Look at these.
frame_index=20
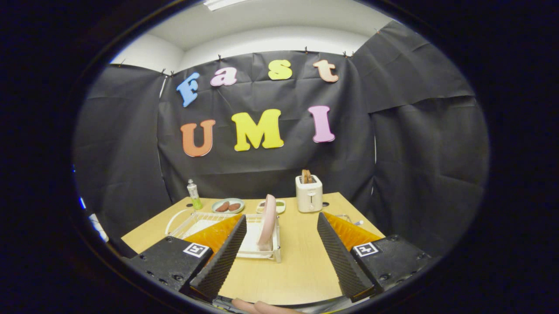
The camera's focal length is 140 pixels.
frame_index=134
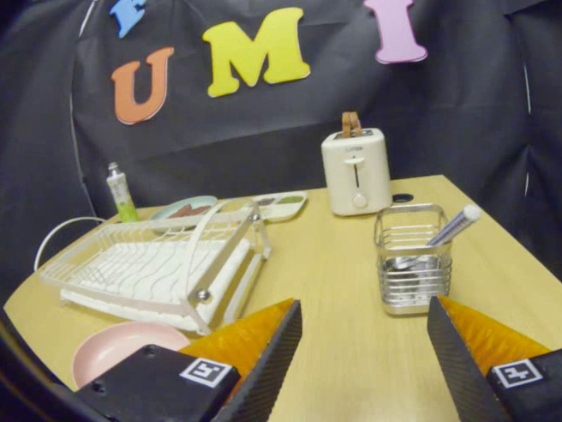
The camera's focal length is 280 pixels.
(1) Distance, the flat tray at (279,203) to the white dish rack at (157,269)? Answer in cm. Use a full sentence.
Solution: The actual distance between the flat tray at (279,203) and the white dish rack at (157,269) is close to 34.9 cm.
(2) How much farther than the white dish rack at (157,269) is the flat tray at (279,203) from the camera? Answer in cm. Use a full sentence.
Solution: Relative to the white dish rack at (157,269), the flat tray at (279,203) is further back by 22.6 cm.
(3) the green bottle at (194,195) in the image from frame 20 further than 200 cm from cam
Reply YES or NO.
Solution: NO
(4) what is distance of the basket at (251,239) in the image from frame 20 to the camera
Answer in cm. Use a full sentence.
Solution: The camera is separated from the basket at (251,239) in the image from frame 20 by 44.3 cm.
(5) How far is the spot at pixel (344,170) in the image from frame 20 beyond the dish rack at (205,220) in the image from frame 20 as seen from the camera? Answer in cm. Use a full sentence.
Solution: The spot at pixel (344,170) in the image from frame 20 is farther from the camera than the dish rack at (205,220) in the image from frame 20 by 42.9 cm.
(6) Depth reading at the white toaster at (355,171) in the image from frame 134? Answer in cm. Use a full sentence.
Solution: The range from the camera to the white toaster at (355,171) in the image from frame 134 is 47.8 cm.
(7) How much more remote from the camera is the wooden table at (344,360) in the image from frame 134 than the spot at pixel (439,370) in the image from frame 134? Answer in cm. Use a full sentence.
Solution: Subtracting the depth of the spot at pixel (439,370) in the image from frame 134 from that of the wooden table at (344,360) in the image from frame 134 gives 4.8 cm.
